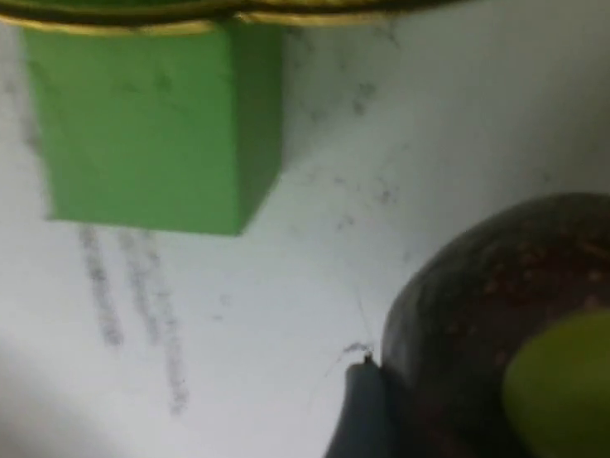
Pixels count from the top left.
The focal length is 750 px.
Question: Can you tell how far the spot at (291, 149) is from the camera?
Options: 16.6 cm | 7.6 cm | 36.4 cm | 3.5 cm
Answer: 16.6 cm

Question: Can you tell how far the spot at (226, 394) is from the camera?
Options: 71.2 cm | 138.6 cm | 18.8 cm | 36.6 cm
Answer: 18.8 cm

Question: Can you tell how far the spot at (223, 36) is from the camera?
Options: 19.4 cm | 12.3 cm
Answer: 12.3 cm

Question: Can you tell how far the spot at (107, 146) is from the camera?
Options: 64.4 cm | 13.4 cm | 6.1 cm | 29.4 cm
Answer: 13.4 cm

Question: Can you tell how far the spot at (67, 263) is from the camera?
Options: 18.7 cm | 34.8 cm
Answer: 18.7 cm

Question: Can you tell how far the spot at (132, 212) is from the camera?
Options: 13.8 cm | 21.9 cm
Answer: 13.8 cm

